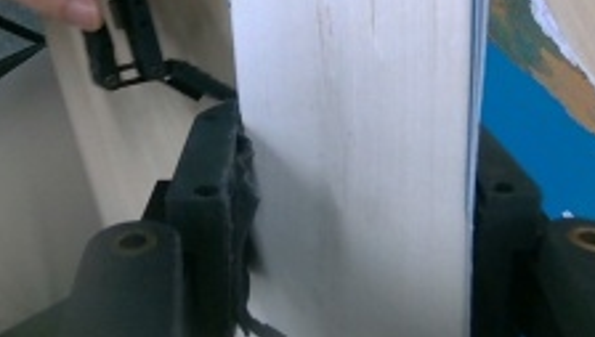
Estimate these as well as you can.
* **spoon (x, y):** No spoon in this image
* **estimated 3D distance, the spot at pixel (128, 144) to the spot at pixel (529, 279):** 10.8 inches
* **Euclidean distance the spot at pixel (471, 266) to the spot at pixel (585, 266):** 0.6 inches
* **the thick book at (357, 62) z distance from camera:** 3.1 inches
